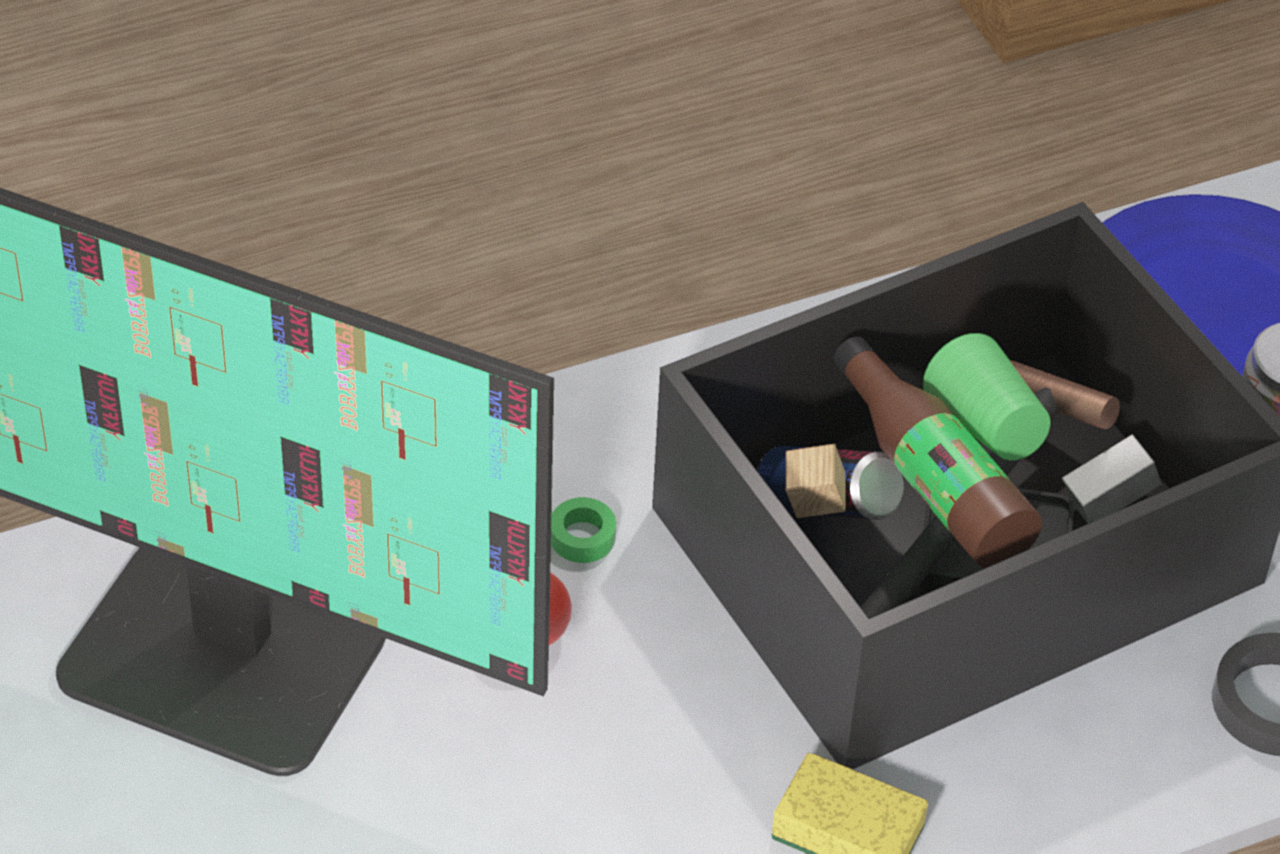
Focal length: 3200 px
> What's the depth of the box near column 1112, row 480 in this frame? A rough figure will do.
2.6 metres
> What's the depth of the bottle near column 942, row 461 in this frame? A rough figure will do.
2.4 metres
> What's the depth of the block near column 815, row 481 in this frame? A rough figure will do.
2.5 metres
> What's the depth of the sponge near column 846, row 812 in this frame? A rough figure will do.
2.4 metres
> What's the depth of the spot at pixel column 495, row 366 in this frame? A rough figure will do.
2.1 metres
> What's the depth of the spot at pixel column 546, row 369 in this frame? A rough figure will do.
3.8 metres
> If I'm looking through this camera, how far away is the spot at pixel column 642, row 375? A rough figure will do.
2.7 metres
